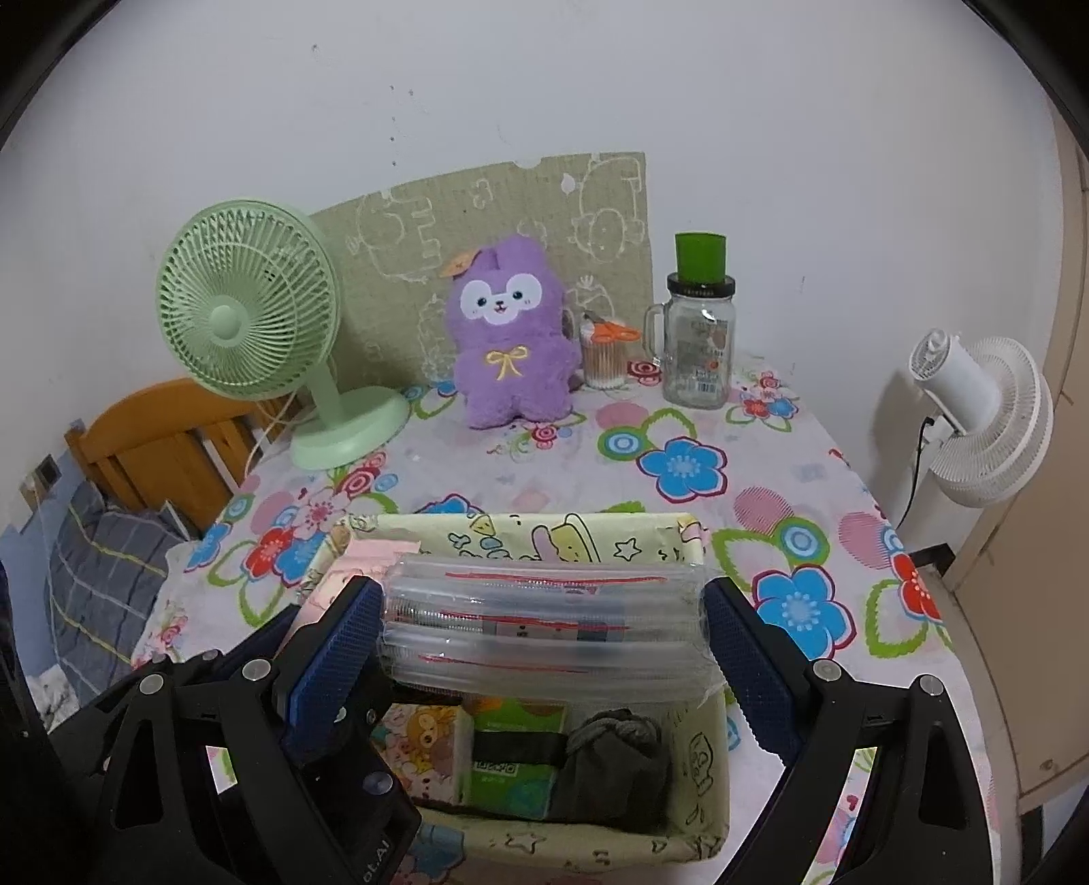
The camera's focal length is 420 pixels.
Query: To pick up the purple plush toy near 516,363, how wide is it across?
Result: Best guess: 11.9 centimeters.
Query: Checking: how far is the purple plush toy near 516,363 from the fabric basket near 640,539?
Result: About 27.5 centimeters.
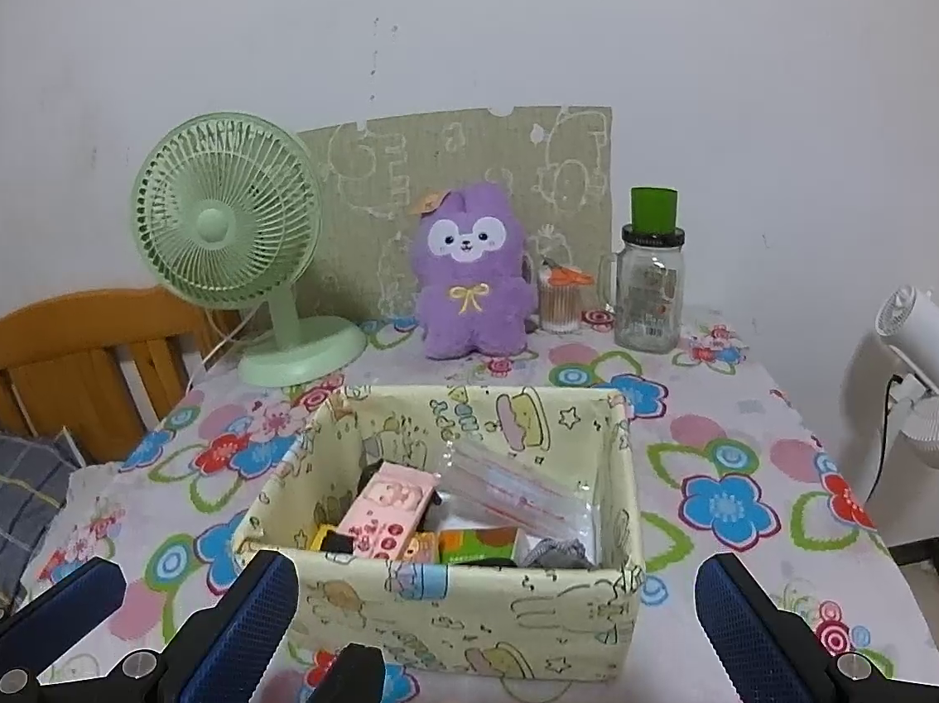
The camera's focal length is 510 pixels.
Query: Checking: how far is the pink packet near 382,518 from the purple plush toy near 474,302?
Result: About 33.3 centimeters.
